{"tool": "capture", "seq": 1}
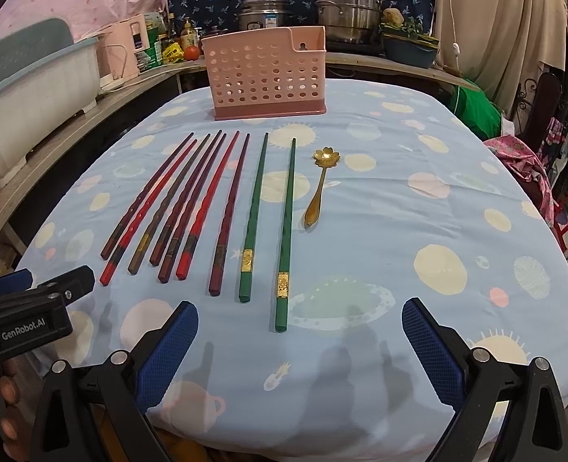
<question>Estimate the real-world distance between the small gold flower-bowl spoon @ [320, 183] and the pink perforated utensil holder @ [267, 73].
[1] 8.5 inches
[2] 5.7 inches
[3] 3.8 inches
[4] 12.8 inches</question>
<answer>1</answer>
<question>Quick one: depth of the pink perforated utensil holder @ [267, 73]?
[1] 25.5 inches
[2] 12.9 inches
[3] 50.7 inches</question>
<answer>2</answer>
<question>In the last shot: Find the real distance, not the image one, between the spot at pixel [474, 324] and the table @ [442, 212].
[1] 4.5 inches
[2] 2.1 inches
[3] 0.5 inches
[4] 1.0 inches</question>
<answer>1</answer>
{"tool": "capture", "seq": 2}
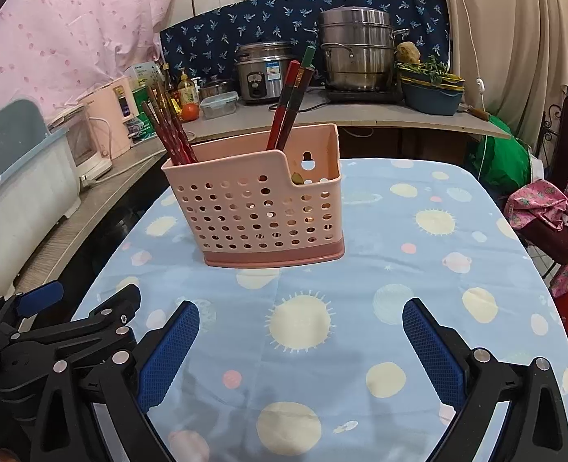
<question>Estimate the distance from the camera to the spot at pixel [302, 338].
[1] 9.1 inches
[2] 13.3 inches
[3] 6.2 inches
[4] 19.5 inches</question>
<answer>1</answer>
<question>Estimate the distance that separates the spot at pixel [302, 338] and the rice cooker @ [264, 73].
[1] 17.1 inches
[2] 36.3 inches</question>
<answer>2</answer>
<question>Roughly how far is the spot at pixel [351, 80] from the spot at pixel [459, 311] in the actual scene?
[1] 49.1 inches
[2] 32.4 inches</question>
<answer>2</answer>
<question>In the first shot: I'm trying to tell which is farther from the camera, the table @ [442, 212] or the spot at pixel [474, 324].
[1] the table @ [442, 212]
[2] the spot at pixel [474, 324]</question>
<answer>1</answer>
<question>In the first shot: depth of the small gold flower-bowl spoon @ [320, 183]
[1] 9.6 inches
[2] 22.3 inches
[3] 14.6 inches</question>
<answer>1</answer>
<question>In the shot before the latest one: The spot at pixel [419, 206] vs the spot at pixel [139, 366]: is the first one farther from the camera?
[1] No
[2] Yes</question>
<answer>2</answer>
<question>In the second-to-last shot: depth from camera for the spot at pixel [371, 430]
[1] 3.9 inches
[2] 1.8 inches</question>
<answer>1</answer>
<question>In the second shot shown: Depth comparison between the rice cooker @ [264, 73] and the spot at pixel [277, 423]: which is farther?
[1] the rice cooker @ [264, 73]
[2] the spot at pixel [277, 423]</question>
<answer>1</answer>
